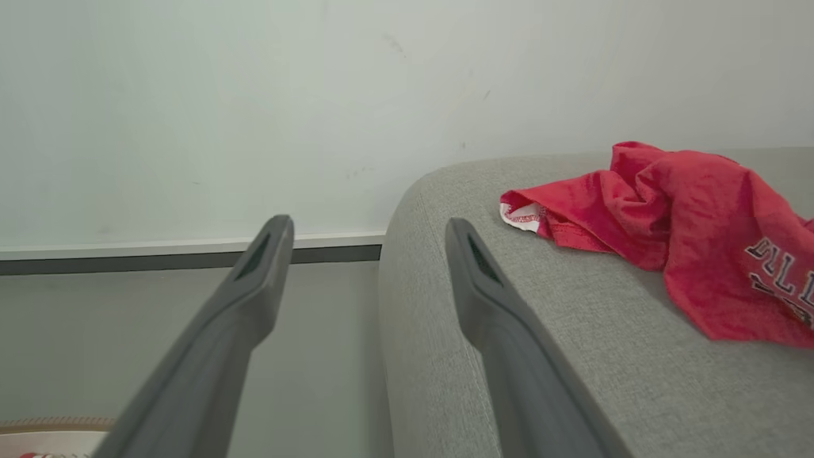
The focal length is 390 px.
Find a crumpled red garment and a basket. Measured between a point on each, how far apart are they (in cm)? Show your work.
Crumpled red garment: at (699, 245), depth ≈ 21.6 cm
Basket: at (11, 435), depth ≈ 37.5 cm
Offset in the image plane ≈ 60.1 cm
Depth offset = 37.5 - 21.6 = 15.9 cm
Straight-line distance = √(offset in the image plane² + depth offset²) = √(60.1² + 15.9²) = 62.2 cm
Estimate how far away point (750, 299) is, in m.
0.21
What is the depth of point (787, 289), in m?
0.18
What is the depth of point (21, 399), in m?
0.55
